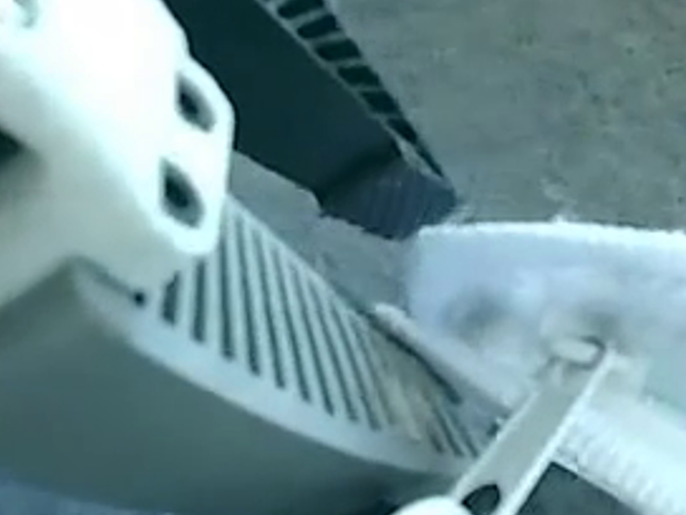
[request] Find the distance between the surface at (490, 208) and the camera. (Unit: m) Leave out the unit.
[reply] 0.367
[request] Find the distance between the surface at (6, 276) and the camera. (Unit: m) Leave out the unit.
[reply] 0.086
[request] Find the distance between the surface at (513, 109) and the camera. (Unit: m) Leave out the unit.
[reply] 0.401
